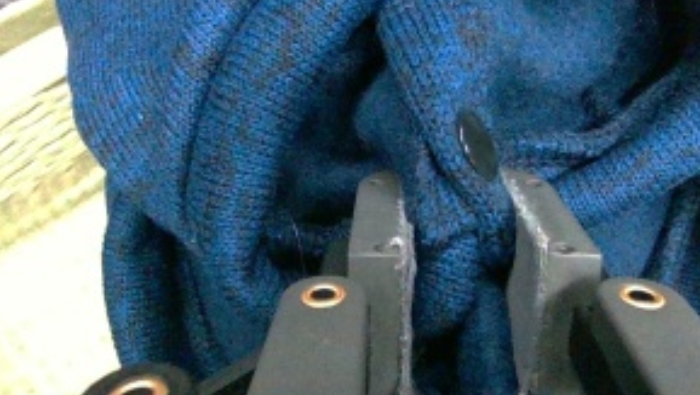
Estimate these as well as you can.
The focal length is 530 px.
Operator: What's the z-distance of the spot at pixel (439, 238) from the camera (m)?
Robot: Roughly 0.088 meters from the viewpoint.
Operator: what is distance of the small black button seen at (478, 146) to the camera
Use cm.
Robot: It's about 8.8 centimeters away.
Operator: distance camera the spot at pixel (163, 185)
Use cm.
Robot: It's roughly 9.5 centimeters from the lens.
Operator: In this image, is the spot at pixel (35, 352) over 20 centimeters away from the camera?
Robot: Yes.
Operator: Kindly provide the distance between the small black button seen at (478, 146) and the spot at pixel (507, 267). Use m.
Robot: About 0.022 meters.
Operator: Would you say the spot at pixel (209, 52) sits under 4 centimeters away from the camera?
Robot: No.
